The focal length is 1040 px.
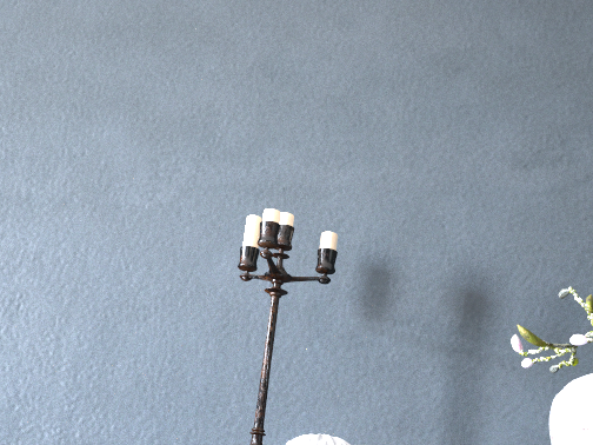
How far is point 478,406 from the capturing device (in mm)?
1486

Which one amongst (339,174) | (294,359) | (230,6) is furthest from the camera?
(230,6)

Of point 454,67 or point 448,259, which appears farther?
point 454,67

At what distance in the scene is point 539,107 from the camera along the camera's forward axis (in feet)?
5.40

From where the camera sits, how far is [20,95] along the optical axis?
70.2 inches

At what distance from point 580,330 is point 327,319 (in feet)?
1.20

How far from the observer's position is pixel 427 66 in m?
1.70

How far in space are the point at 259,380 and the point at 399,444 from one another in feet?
0.74

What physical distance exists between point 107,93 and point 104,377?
490 mm

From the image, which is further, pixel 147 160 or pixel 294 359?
pixel 147 160

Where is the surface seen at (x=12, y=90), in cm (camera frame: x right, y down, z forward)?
(-49, -23, 179)

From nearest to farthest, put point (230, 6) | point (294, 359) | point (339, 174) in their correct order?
point (294, 359), point (339, 174), point (230, 6)

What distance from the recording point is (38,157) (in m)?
1.73

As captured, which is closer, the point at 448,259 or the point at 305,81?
the point at 448,259

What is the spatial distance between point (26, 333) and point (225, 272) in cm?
33

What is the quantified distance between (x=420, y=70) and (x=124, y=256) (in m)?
0.56

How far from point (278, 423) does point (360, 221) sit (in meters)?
0.33

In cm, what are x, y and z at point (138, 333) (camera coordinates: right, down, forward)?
(-24, 17, 160)

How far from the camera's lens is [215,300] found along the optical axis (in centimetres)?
160

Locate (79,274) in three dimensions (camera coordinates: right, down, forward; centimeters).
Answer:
(-35, 8, 165)

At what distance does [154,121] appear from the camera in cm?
173

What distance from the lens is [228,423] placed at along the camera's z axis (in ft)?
5.00

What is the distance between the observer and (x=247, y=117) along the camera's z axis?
171 centimetres
